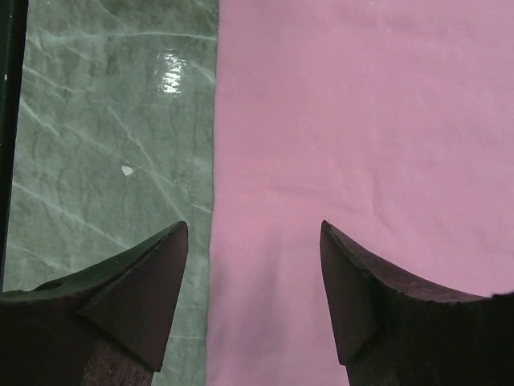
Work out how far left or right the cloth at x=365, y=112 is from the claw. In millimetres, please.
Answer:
right 74 mm
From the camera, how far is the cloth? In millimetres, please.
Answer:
217 mm
